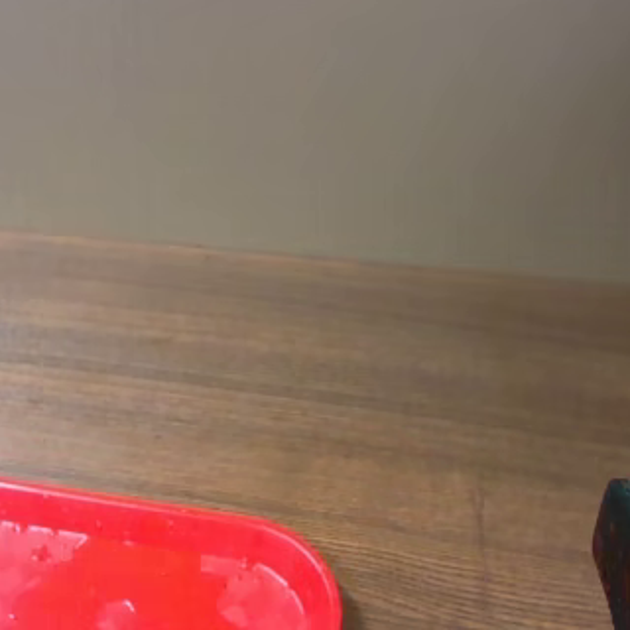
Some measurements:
**Question:** To get my fingers lined up with the tray near (101, 562), which way and how far do I move sideways? Measure in inches. Roughly is fine.
**Answer:** 4 in left.

**Question:** How far in front of the tool tip does the tray near (101, 562) sit along the gripper's pointing direction, ignoring sideways offset? Measure in inches. Roughly is fine.
**Answer:** 6 in.

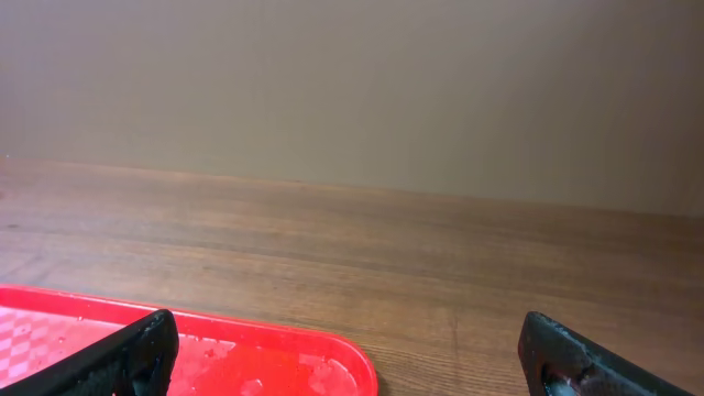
**Question:** To get my fingers lined up with the tray near (245, 358), which way and how far do I move sideways? Measure in inches. Roughly is fine.
**Answer:** 3 in left.

**Question:** How far in front of the tool tip does the tray near (245, 358) sit along the gripper's pointing direction, ignoring sideways offset? Measure in inches. Roughly is fine.
**Answer:** 6 in.

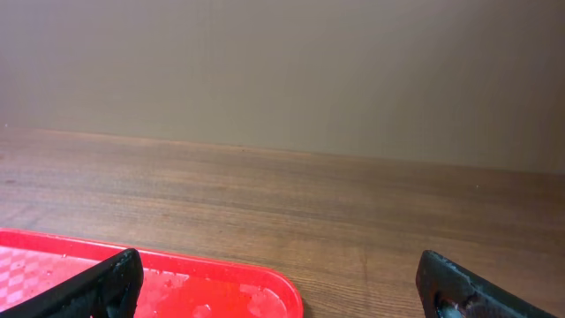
**Question:** To get my fingers lined up with the tray near (195, 287), which way and how far do I move sideways? Measure in inches. Roughly is fine.
**Answer:** 4 in left.

**Question:** How far in front of the tool tip does the tray near (195, 287) sit along the gripper's pointing direction, ignoring sideways offset? Measure in inches. Roughly is fine.
**Answer:** 6 in.

